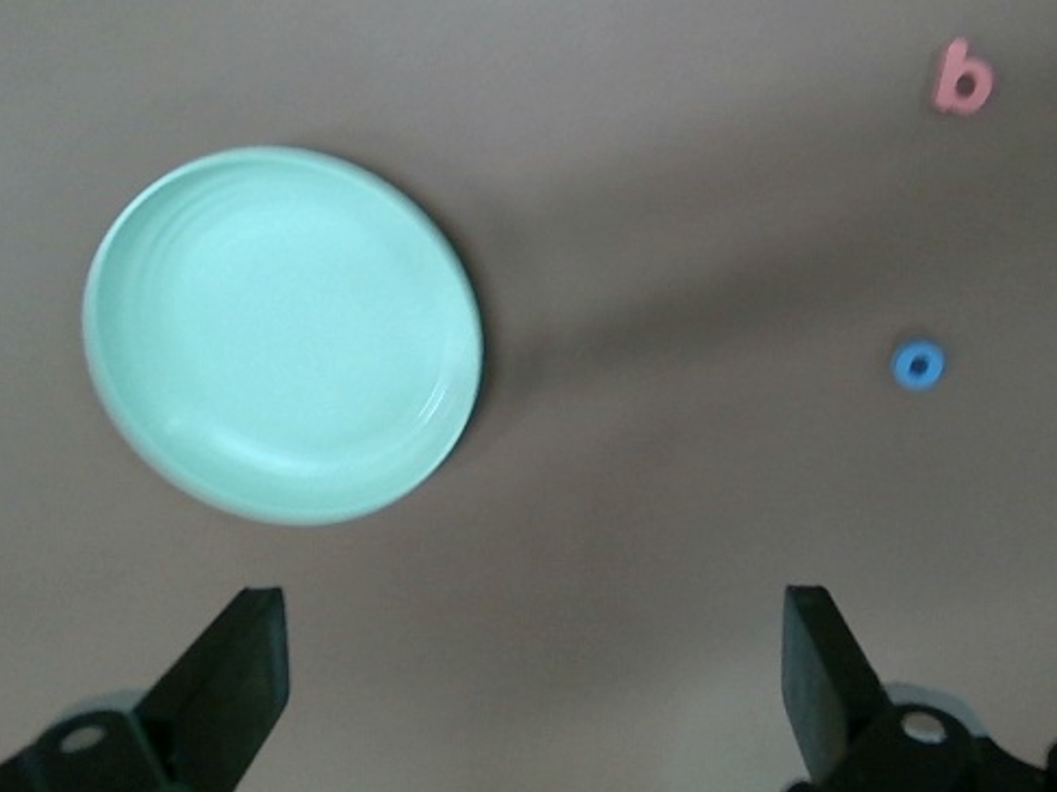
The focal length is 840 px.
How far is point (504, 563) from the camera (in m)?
0.48
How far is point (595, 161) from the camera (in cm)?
41.8
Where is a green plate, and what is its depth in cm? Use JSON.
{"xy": [283, 326], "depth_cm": 43.8}
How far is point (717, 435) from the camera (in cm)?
46.0
